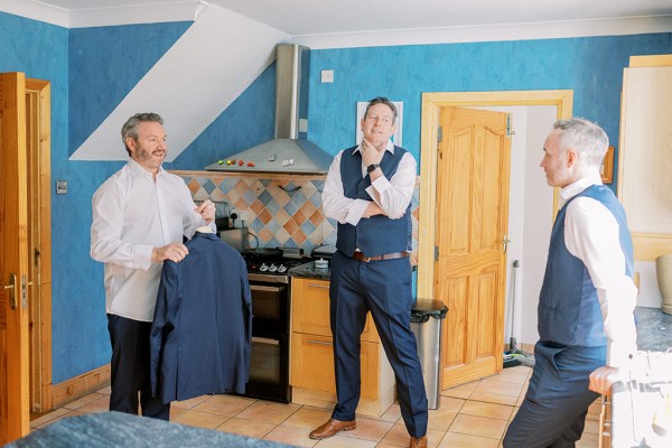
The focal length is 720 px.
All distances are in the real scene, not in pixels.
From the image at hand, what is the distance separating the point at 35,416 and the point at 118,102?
196 centimetres

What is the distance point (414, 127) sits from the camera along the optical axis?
475cm

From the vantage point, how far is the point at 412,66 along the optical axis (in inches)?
186

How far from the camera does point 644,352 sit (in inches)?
97.5

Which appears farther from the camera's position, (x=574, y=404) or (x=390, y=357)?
(x=390, y=357)

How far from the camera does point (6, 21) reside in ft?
13.1

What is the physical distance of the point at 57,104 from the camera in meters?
4.43

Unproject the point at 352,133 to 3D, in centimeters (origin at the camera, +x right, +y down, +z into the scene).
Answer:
(11, -62, 492)

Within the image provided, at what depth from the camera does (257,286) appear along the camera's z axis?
14.8ft

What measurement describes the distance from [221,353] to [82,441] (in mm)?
1431

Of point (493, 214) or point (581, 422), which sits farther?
point (493, 214)

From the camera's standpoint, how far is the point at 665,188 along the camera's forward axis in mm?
3602

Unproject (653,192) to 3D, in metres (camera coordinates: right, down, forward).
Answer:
(1.60, -0.16, 3.62)

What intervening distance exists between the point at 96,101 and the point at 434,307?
8.11 feet

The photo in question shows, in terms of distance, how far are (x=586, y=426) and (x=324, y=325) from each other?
1.66 m

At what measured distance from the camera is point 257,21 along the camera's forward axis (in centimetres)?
453

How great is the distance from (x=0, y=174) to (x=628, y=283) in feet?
8.34

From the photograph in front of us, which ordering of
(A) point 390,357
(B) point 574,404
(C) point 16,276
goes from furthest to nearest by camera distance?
(A) point 390,357, (C) point 16,276, (B) point 574,404

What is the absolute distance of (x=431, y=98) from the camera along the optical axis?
468cm

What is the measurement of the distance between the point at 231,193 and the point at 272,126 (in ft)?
1.87

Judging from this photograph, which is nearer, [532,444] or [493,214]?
[532,444]

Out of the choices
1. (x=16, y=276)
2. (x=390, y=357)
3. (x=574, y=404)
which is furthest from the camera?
(x=390, y=357)

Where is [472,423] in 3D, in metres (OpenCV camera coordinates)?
(0.81, 1.20, 4.30)
